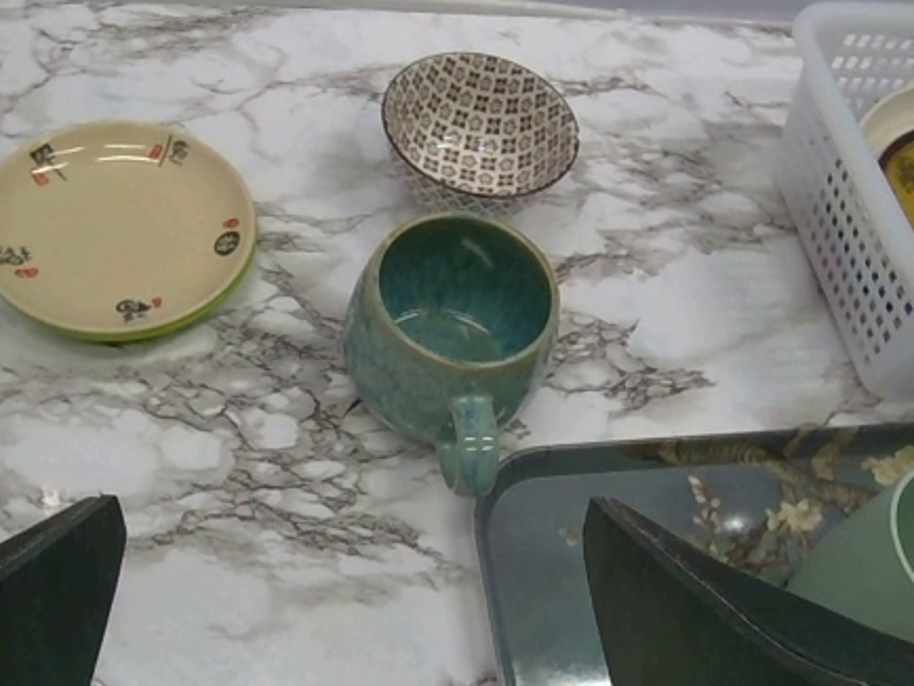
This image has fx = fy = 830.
With col = int(2 * x / width), which index would the grey crumb-strewn tray at x=752, y=499 get, column 0 or column 1?
column 1
Shifting the gripper to the camera's left: is that moving closer to the dark teal mug?
no
If the gripper swept sideways toward the dark teal mug, which of its sides, right or left, would the gripper reach last, as seen from the camera?
right
